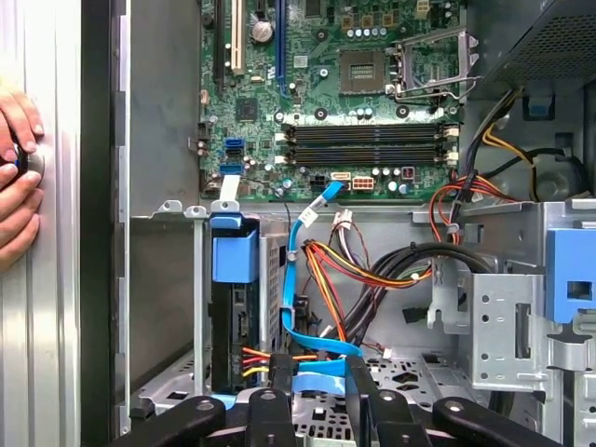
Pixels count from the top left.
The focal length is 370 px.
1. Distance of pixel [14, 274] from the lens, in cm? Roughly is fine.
Approximately 42 centimetres
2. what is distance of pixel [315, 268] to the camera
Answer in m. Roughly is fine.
Approximately 0.30 metres
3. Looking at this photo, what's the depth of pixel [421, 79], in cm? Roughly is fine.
Approximately 34 centimetres
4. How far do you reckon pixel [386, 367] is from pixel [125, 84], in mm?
Approximately 302 millimetres
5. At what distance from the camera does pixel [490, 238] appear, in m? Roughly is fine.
Approximately 0.26 metres
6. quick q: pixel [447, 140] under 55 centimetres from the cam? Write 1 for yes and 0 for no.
1
